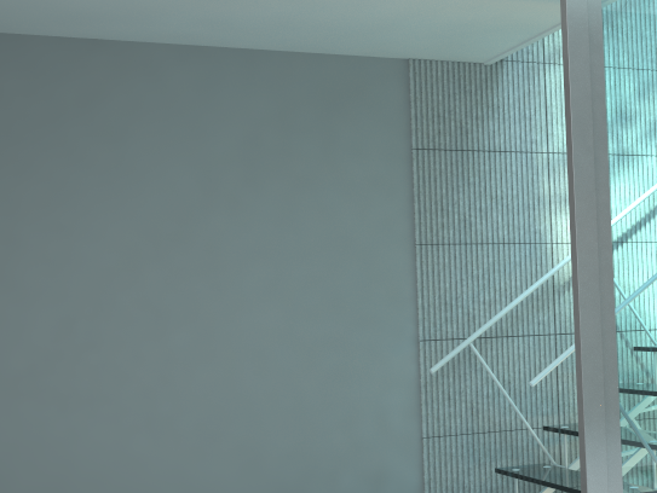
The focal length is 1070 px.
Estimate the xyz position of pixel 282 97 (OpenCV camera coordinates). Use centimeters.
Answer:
(-18, -60, 436)

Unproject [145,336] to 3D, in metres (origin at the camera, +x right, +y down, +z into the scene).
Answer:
(-0.69, 0.34, 4.12)

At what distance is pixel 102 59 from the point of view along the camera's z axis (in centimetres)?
415

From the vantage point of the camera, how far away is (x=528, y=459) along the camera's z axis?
457 centimetres

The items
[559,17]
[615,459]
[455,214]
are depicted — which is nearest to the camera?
[615,459]

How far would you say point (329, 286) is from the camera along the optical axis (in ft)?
14.3

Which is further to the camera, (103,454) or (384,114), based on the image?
(384,114)

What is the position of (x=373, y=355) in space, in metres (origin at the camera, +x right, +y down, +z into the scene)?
(0.19, 0.45, 4.40)

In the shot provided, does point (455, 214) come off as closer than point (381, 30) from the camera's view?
No

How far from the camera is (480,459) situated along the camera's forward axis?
4501 mm

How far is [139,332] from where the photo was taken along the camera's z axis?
4118 millimetres

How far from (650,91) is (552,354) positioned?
88.5 inches

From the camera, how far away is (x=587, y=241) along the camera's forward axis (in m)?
2.47

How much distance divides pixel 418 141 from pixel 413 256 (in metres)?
0.49

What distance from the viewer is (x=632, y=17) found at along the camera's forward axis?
2568 mm

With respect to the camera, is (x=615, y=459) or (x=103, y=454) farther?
(x=103, y=454)

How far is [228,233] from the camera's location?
167 inches

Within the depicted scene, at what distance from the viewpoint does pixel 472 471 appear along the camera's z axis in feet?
14.7

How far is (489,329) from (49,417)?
5.95 ft

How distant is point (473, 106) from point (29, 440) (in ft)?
7.34

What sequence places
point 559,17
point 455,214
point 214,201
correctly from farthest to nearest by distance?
point 455,214
point 214,201
point 559,17

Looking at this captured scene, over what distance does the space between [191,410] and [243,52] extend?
1422mm

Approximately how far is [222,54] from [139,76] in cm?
34
